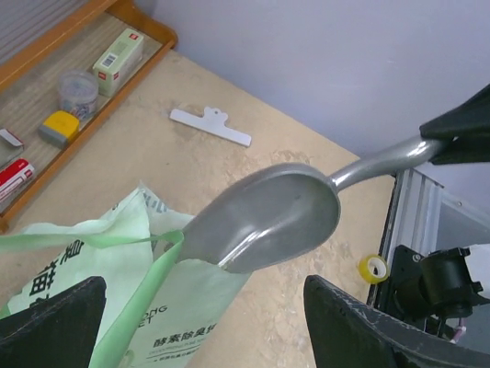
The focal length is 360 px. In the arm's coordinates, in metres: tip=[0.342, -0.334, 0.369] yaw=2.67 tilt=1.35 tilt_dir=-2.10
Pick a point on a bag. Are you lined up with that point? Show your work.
Bag: at (165, 307)
Going straight down, the gripper lands at: (156, 357)
Offset right in the picture ~ -0.001 m
Offset up in the picture ~ 0.029 m
Picture right, in the arm's axes = (cos(yaw), sin(yaw)) = (cos(2.67), sin(2.67)) = (-0.891, 0.454)
Picture up, in the arm's axes = (-sin(yaw), cos(yaw)) = (-0.454, -0.891)
Move = offset right * picture right + offset up * picture up = -0.001 * (-0.891, 0.454) + 0.029 * (-0.454, -0.891) = (-0.012, -0.026) m
Goal = tip + move = (0.342, -0.334) + (-0.012, -0.026) = (0.330, -0.360) m
Length of the move = sqrt((-0.012)**2 + (-0.026)**2) = 0.029 m
Lined up (within 0.02 m)? 0.029 >= 0.02, so no
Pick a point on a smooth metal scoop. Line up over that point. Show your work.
Smooth metal scoop: at (277, 213)
Going straight down, the gripper lands at: (156, 357)
Offset right in the picture ~ 0.072 m
Offset up in the picture ~ 0.090 m
Picture right, in the arm's axes = (cos(yaw), sin(yaw)) = (cos(2.67), sin(2.67)) = (-0.891, 0.454)
Picture up, in the arm's axes = (-sin(yaw), cos(yaw)) = (-0.454, -0.891)
Move = offset right * picture right + offset up * picture up = 0.072 * (-0.891, 0.454) + 0.090 * (-0.454, -0.891) = (-0.105, -0.048) m
Goal = tip + move = (0.342, -0.334) + (-0.105, -0.048) = (0.237, -0.382) m
Length of the move = sqrt((-0.105)**2 + (-0.048)**2) = 0.115 m
Lined up before moving (within 0.02 m)? 0.115 >= 0.02, so no
